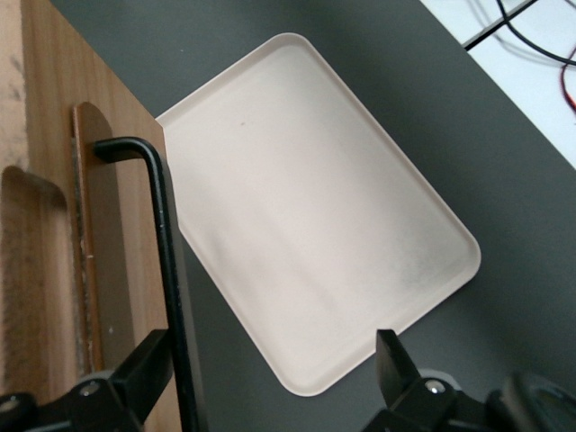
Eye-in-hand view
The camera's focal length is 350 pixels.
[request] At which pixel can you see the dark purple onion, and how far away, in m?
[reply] not in the image
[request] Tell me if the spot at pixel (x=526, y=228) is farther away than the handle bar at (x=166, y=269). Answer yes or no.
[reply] yes
